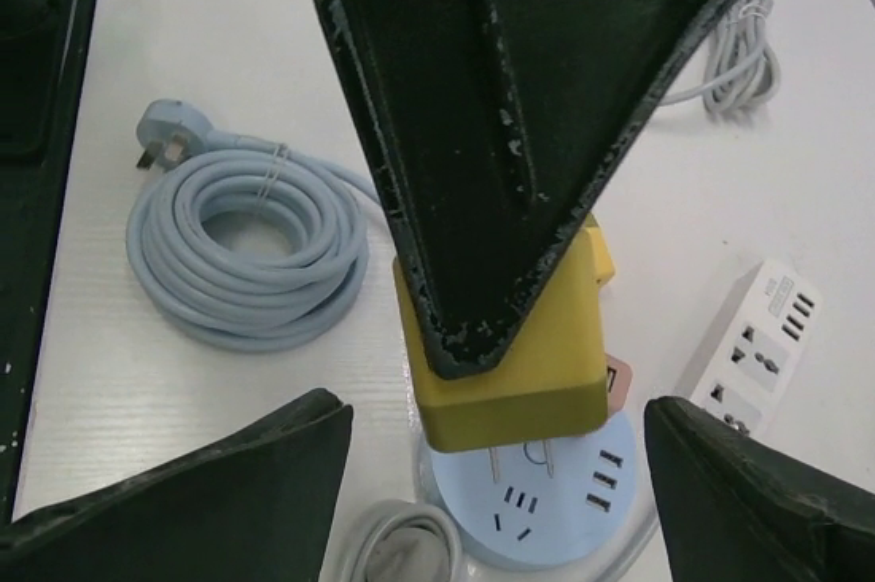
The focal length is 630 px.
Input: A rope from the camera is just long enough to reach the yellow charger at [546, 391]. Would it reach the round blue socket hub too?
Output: no
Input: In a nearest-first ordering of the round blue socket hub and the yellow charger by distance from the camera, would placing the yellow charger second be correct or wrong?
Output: wrong
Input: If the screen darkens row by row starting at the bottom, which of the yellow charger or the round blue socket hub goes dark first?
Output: the round blue socket hub
